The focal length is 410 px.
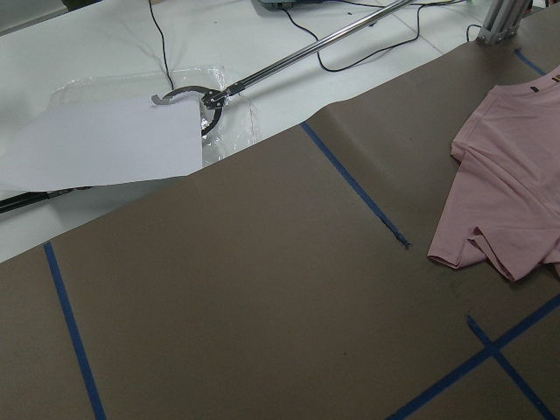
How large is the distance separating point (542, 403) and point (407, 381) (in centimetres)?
14.0

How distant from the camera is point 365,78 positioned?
0.84 metres

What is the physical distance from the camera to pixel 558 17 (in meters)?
0.75

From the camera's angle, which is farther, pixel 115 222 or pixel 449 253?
pixel 115 222

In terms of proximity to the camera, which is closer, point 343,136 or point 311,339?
point 311,339

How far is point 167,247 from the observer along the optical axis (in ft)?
1.76

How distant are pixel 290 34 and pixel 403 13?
27.4cm

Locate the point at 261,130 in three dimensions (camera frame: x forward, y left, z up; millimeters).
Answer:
(776, 37, 156)

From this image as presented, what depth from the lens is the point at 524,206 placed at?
545 millimetres

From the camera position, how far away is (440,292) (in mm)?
489

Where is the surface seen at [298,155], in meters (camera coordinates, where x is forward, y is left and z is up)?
(0.605, -0.027, 0.085)

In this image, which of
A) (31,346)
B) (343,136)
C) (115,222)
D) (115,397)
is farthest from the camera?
(343,136)

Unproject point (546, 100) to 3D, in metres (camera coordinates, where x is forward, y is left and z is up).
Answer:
(0.643, -0.422, 0.178)

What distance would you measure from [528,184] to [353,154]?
245mm

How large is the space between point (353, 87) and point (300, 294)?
0.50m

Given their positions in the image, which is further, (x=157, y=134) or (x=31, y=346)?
(x=157, y=134)

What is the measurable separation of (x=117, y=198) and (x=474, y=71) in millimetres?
640

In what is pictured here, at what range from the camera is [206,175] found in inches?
23.37

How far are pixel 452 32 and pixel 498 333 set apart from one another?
0.71 meters

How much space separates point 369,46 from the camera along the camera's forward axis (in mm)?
892

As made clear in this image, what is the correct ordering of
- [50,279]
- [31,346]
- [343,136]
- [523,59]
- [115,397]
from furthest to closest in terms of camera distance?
[523,59] → [343,136] → [50,279] → [31,346] → [115,397]

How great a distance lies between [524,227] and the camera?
1.736 ft

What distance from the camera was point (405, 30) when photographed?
916 mm
